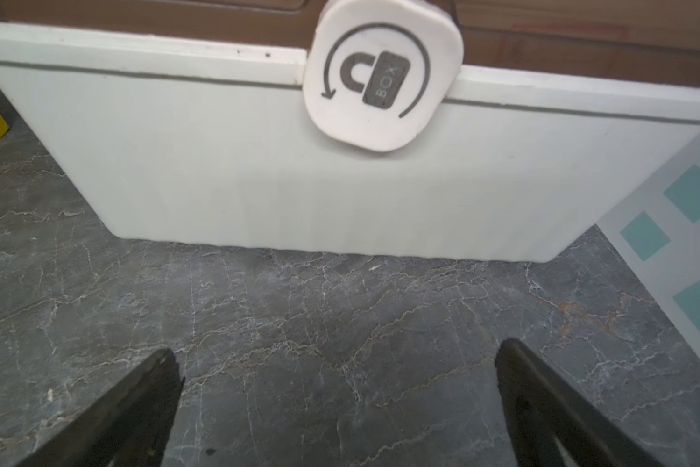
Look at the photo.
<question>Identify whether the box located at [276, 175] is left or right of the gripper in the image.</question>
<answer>It's left for the box located at [276, 175].</answer>
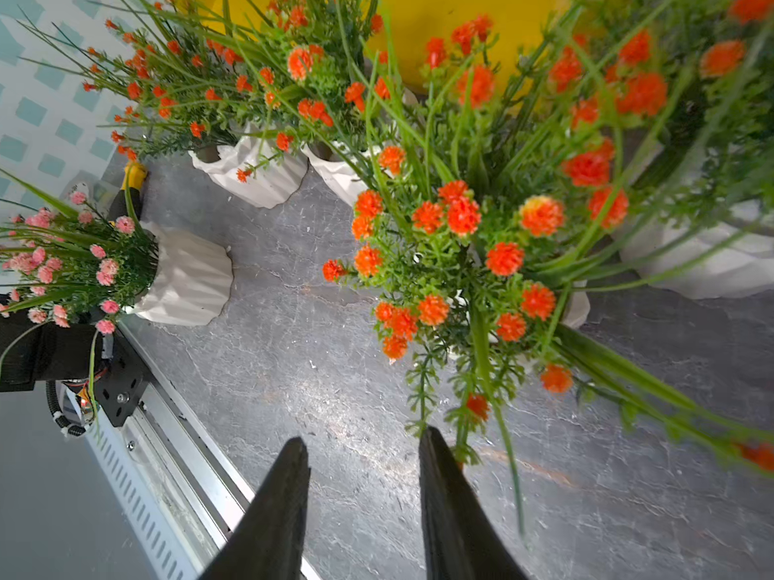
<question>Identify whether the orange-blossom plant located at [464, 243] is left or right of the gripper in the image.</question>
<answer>It's right for the orange-blossom plant located at [464, 243].</answer>
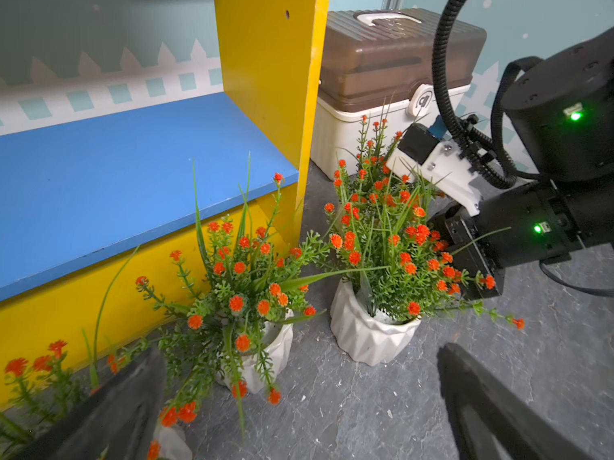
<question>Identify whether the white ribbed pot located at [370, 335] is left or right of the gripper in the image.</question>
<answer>It's right for the white ribbed pot located at [370, 335].</answer>
